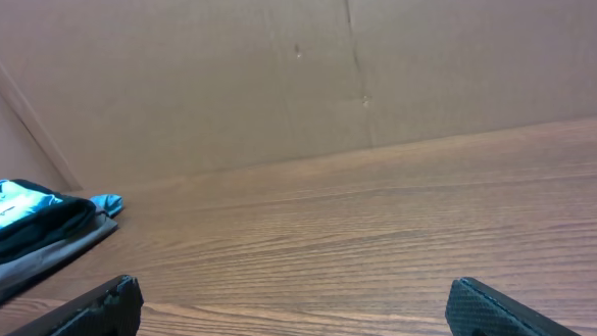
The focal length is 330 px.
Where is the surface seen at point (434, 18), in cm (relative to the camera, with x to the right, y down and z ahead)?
(21.0, -23.0, 51.4)

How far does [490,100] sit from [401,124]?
14.3 cm

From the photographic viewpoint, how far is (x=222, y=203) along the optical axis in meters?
0.598

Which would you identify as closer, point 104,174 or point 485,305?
point 485,305

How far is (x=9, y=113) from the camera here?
34.03 inches

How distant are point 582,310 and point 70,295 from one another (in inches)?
23.30

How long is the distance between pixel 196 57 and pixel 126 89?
20.2 centimetres

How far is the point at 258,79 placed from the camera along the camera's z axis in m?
0.633

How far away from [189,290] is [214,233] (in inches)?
4.68

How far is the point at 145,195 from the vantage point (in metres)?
0.749

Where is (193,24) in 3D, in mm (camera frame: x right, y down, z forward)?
(-196, -269, 616)

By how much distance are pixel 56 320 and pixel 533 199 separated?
44.8 centimetres

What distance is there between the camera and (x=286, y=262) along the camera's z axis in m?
0.403

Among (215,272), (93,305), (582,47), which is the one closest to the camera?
(93,305)

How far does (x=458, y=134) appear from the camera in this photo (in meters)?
0.578

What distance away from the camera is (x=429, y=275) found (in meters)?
0.326

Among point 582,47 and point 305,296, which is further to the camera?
point 582,47

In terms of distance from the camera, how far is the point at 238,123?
27.09 inches

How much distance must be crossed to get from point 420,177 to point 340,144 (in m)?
0.196

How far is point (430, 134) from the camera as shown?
59.2 centimetres

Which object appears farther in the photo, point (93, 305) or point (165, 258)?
point (165, 258)

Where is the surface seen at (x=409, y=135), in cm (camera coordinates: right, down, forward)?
(20.2, -5.9, 60.4)

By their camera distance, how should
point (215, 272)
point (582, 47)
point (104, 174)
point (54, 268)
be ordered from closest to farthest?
point (215, 272) → point (582, 47) → point (54, 268) → point (104, 174)
